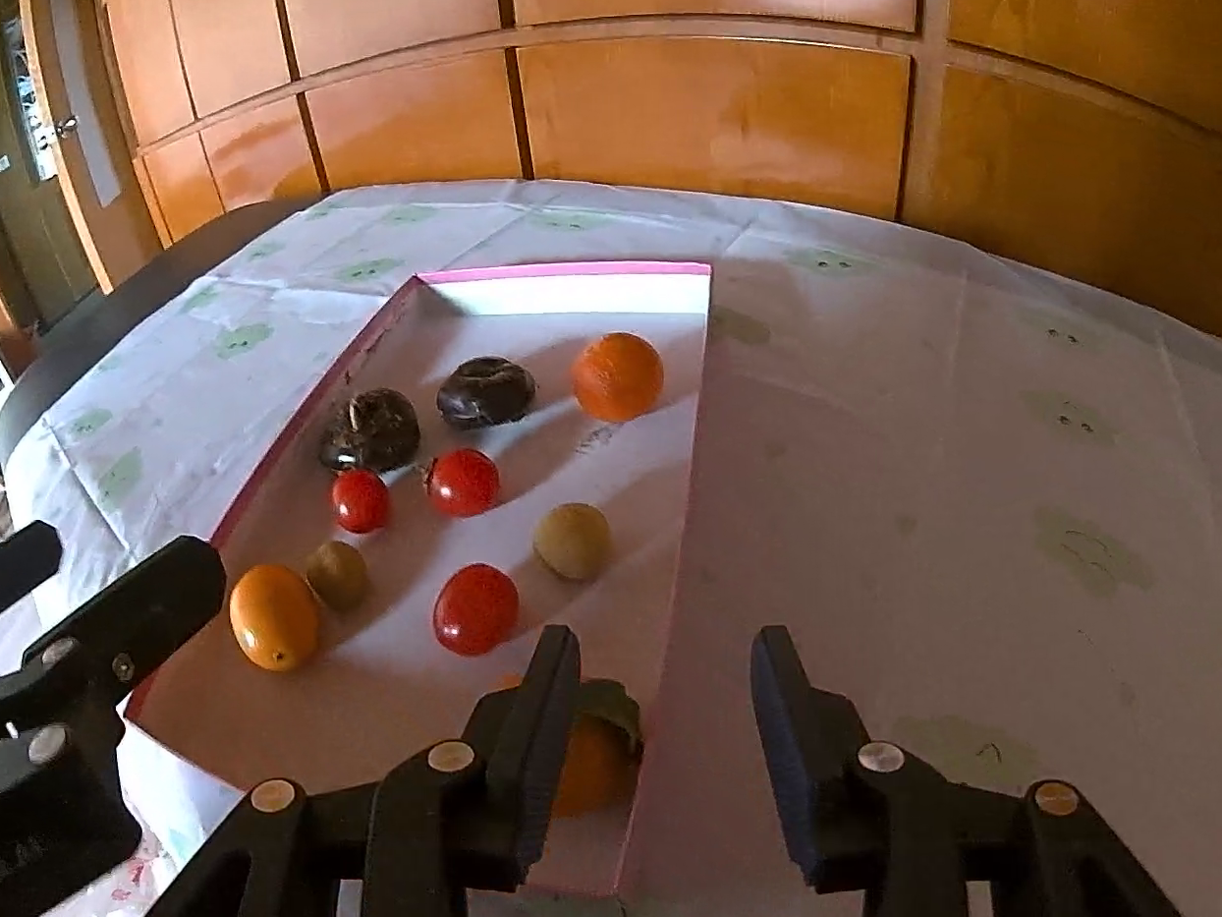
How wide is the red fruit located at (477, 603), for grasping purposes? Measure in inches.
1.0
